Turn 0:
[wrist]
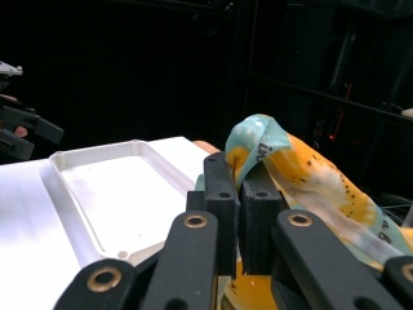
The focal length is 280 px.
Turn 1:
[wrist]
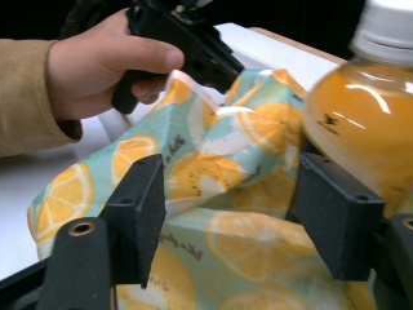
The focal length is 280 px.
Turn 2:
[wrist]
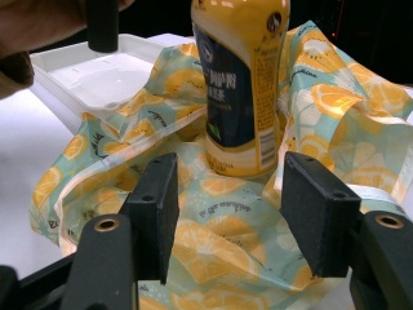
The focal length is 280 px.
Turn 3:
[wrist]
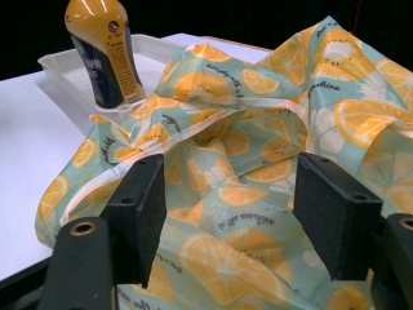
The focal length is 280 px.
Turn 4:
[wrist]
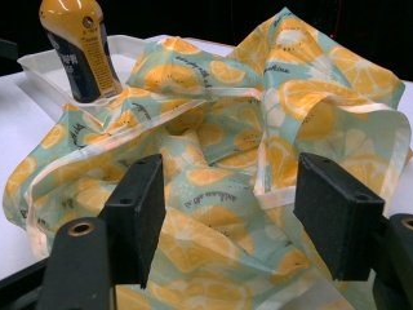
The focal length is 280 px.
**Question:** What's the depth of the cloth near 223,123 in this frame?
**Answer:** It's 0.29 meters away.

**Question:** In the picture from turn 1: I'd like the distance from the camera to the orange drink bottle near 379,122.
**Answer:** 0.10 meters, roughly.

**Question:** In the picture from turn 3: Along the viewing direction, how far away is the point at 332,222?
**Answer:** The camera is 0.08 meters from the point at 332,222.

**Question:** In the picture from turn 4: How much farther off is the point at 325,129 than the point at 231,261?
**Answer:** 0.04 meters.

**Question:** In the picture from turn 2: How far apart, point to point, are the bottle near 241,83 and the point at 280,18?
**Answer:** Straight line: 0.04 meters.

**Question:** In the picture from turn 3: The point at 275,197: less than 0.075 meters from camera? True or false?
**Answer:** false

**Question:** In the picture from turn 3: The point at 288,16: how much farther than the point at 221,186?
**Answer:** Close to 1.39 meters.

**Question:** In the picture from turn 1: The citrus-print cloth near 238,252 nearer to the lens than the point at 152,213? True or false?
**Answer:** false

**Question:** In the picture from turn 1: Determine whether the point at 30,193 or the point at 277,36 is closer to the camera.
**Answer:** The point at 30,193 is the nearer one.

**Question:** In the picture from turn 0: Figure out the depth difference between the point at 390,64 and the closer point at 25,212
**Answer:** The point at 390,64 is farther by 1.20 meters.

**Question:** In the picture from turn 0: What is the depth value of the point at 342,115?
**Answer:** 1.96 meters or so.

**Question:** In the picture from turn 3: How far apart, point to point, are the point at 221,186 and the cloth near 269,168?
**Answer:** Estimated: 0.08 meters.

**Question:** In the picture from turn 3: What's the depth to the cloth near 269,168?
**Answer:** Around 0.26 meters.

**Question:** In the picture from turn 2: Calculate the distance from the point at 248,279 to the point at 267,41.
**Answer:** About 0.13 meters.

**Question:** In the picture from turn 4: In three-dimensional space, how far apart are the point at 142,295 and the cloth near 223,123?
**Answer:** The distance is about 0.18 meters.

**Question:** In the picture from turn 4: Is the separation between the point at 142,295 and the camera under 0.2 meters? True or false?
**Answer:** true

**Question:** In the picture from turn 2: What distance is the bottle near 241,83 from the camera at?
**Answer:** The camera is 0.18 meters from the bottle near 241,83.

